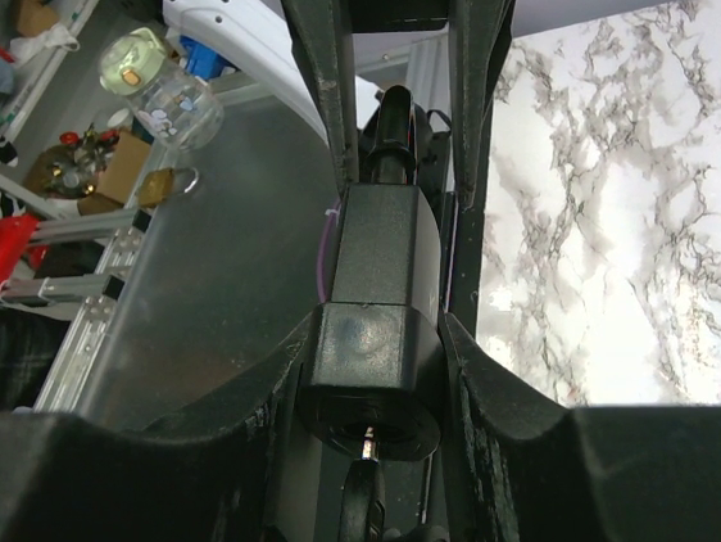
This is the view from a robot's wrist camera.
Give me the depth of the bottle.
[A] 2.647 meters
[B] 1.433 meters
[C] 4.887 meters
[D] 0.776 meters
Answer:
[D]
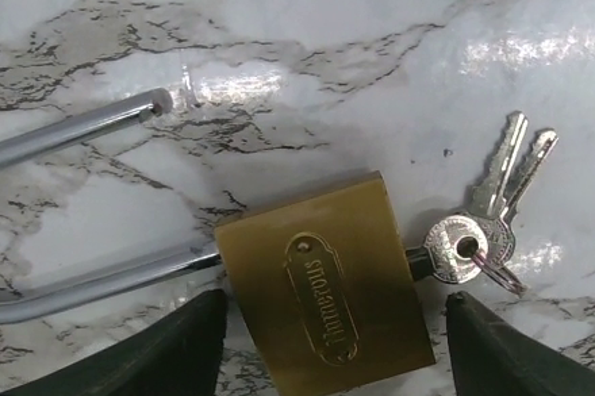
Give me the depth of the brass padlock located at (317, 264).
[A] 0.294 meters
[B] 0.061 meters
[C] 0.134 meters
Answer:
[C]
